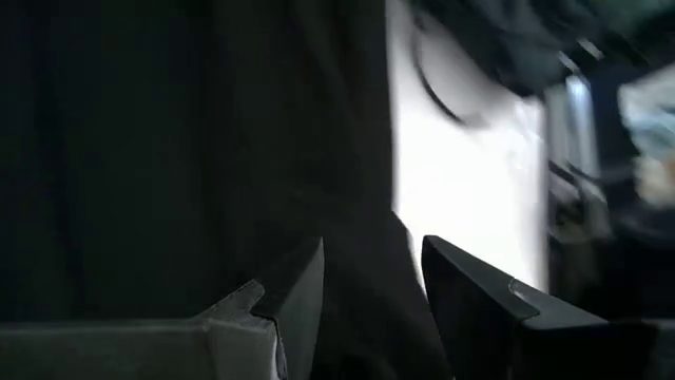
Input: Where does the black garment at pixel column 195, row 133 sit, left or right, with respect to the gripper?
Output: left
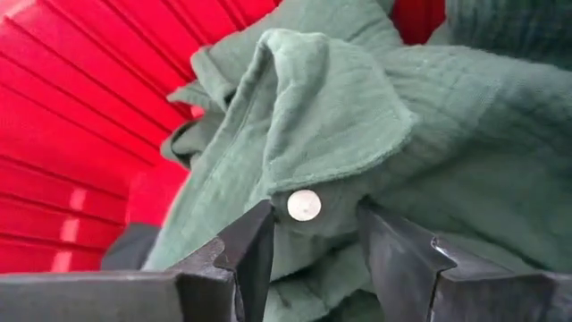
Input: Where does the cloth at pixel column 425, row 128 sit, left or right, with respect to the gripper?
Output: right
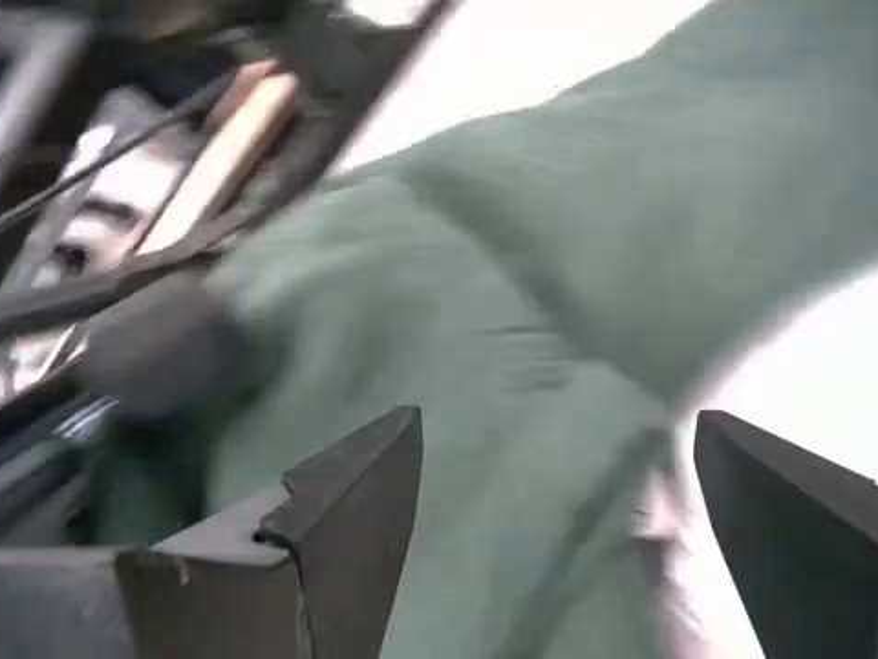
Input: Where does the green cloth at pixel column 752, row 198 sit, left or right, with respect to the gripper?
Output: right
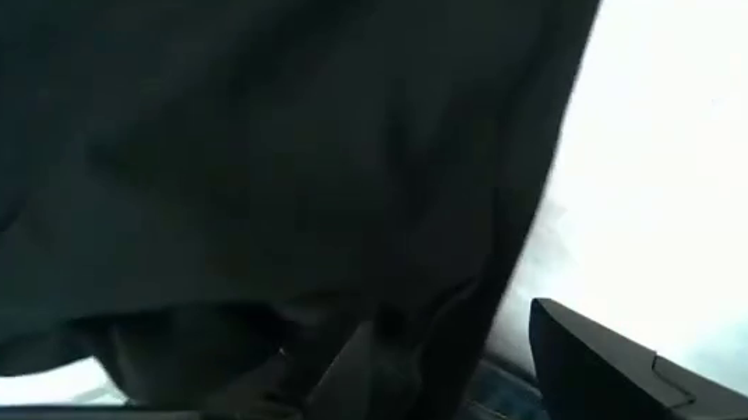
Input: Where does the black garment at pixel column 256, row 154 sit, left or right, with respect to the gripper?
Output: left
